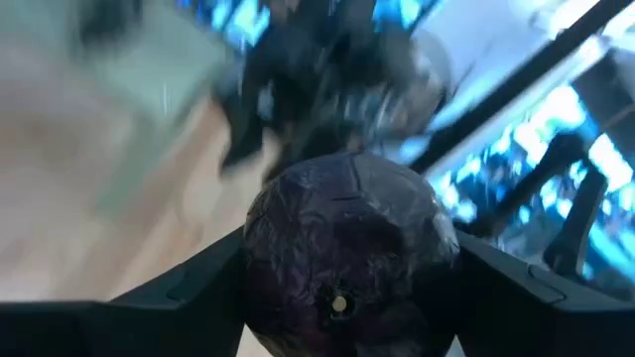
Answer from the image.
Range to the surface at column 168, row 61? Report lengths in millimetres.
288 mm
So how far is the surface at column 295, row 225 from the surface at column 312, row 150? Report lengths in millimetres.
228 mm
Depth reading at the dark purple wrinkled fruit located at column 346, row 247? Report lengths in millimetres.
75 mm
